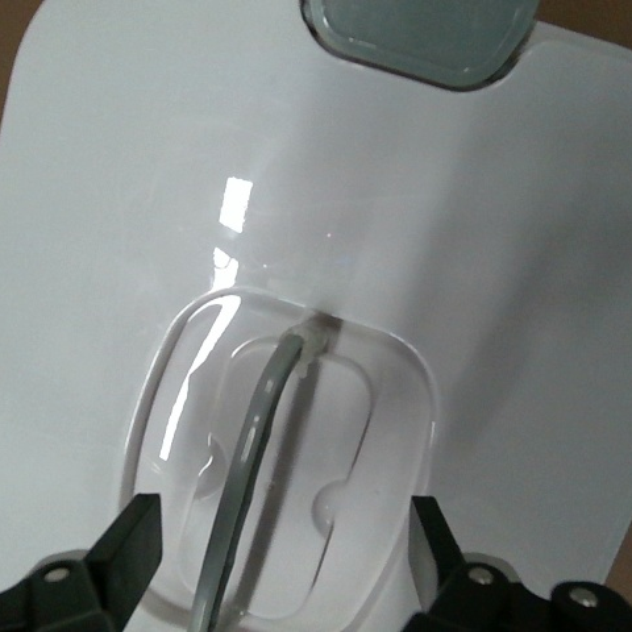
Is the white lid located at (524,263) within a radius of 30cm around the gripper fingertips? Answer yes or no.

yes

